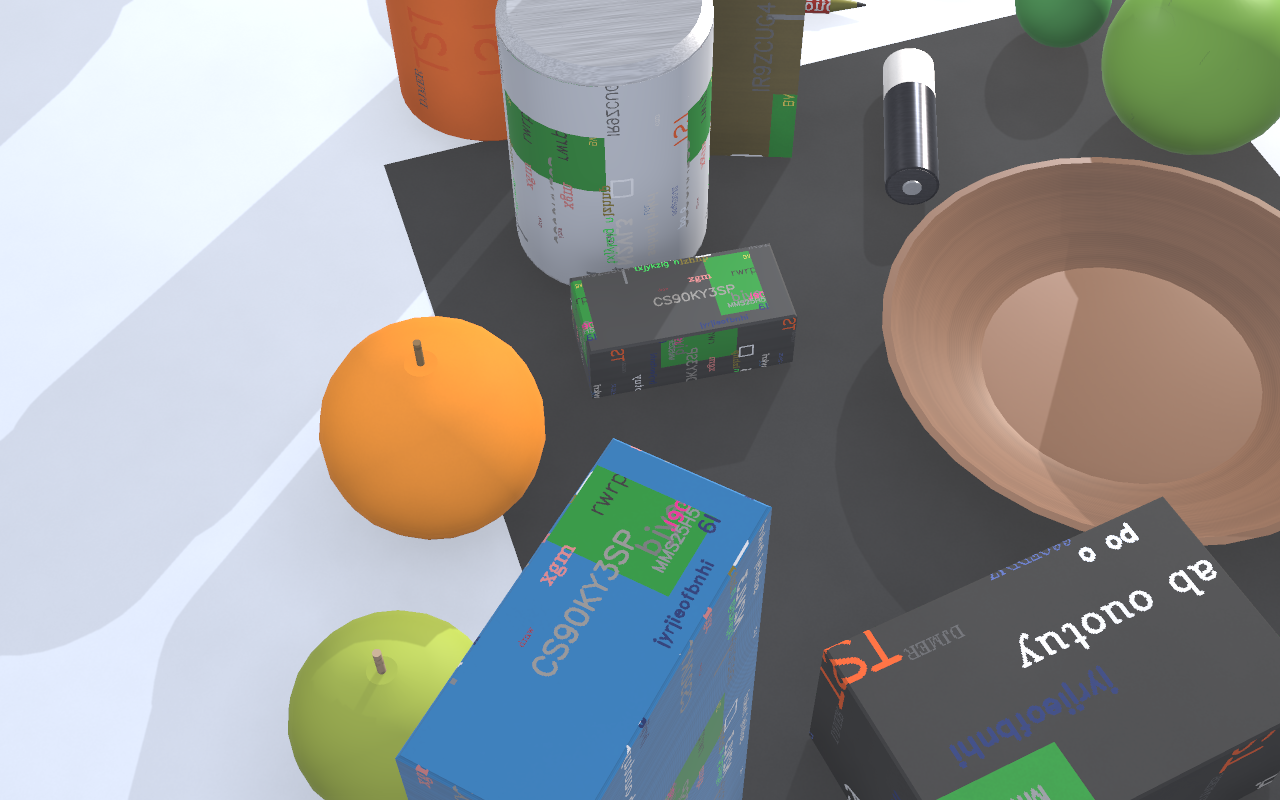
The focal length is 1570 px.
The longest visible dimension of the box at pixel [682, 320] is three inches.
